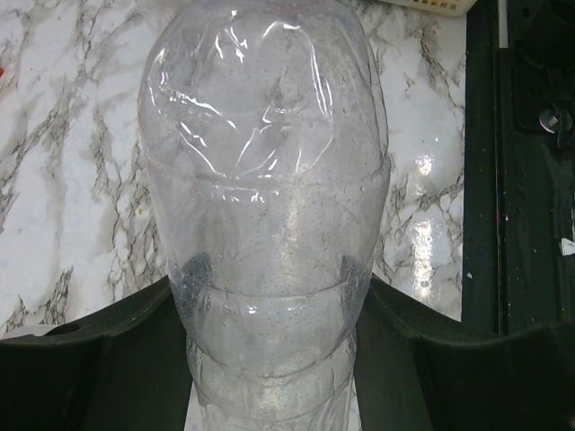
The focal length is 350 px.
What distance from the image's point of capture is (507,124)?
0.364 meters

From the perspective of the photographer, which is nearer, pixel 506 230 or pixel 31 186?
pixel 506 230

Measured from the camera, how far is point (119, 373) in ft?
0.225

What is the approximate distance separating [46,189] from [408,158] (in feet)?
1.302

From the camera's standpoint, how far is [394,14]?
425 millimetres

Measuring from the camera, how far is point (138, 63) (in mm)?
441

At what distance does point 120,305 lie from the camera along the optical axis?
9.3 centimetres

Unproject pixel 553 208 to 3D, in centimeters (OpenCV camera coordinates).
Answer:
(24.9, -1.0, 32.8)

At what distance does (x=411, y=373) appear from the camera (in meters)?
0.061

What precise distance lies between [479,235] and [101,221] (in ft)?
1.248

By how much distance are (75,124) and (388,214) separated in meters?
0.378

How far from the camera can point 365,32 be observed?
16.57 inches

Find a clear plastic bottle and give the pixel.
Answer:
(265, 180)

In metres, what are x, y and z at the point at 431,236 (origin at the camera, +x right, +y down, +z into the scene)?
(0.133, 0.016, 0.330)

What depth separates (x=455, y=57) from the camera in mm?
396

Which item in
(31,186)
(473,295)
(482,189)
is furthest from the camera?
(31,186)

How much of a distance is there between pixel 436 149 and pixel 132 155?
1.080 ft

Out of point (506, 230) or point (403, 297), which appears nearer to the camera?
point (403, 297)
